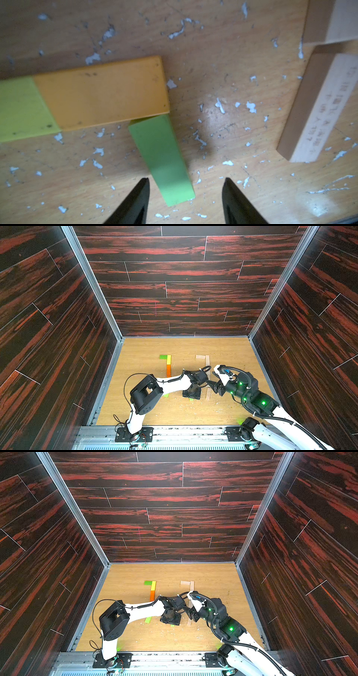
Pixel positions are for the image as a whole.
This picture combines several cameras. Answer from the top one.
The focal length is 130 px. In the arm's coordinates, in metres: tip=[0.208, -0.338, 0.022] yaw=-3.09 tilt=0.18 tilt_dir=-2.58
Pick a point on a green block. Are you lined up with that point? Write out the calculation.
Green block: pixel (162, 158)
Spot straight below the gripper: (183, 184)
Offset right in the picture ≈ -0.014 m
Offset up in the picture ≈ 0.025 m
Picture right, in the arm's axes = (cos(yaw), sin(yaw)) = (cos(-3.09), sin(-3.09)) = (-0.999, -0.052)
Picture up, in the arm's axes = (-sin(yaw), cos(yaw)) = (0.052, -0.999)
Move = offset right × picture right + offset up × picture up = -0.014 × (-0.999, -0.052) + 0.025 × (0.052, -0.999) = (0.015, -0.024) m
New position = tip + move = (0.208, -0.338) + (0.015, -0.024) = (0.223, -0.362) m
Distance to move = √(0.015² + (-0.024)²) = 0.028 m
Lined up (within 0.02 m)? 0.028 ≥ 0.02, so no
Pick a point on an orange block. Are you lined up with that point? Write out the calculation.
Orange block: pixel (102, 92)
Spot straight below the gripper: (183, 184)
Offset right in the picture ≈ -0.043 m
Offset up in the picture ≈ 0.067 m
Picture right, in the arm's axes = (cos(yaw), sin(yaw)) = (cos(-3.09), sin(-3.09)) = (-0.999, -0.052)
Picture up, in the arm's axes = (-sin(yaw), cos(yaw)) = (0.052, -0.999)
Move = offset right × picture right + offset up × picture up = -0.043 × (-0.999, -0.052) + 0.067 × (0.052, -0.999) = (0.046, -0.065) m
New position = tip + move = (0.208, -0.338) + (0.046, -0.065) = (0.254, -0.403) m
Distance to move = √(0.046² + (-0.065)²) = 0.080 m
Lined up (within 0.02 m)? 0.080 ≥ 0.02, so no
